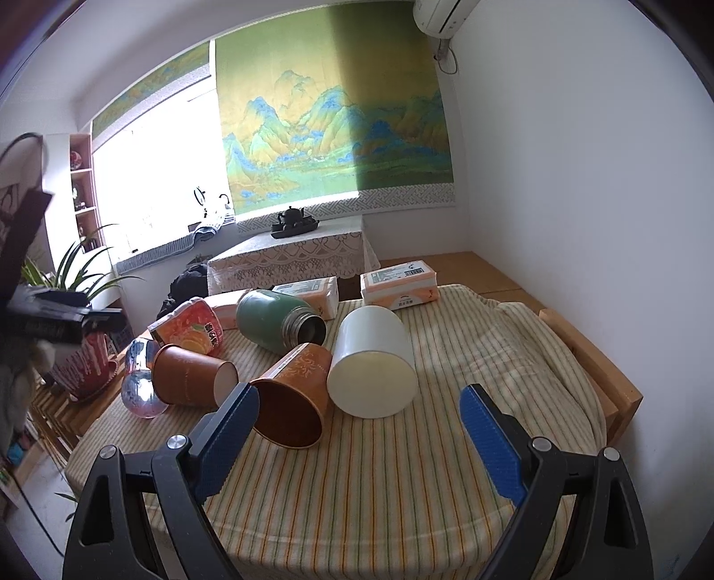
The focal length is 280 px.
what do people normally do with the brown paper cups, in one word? drinking
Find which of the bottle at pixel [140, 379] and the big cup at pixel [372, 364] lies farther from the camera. bottle
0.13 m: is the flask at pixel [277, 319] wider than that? no
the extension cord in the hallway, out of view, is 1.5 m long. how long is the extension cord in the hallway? 1.5 m
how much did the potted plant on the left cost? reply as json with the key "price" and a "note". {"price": null, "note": "can't tell the price from a photo"}
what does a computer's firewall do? it filters network traffic to block unwanted connections.
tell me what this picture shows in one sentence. a gripper with blue pads reaches over a striped cloth where cups, bottles and other containers lie on their sides, in a room with a landscape-painted blind over the window.
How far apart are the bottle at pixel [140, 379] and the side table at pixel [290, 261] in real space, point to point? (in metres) 0.907
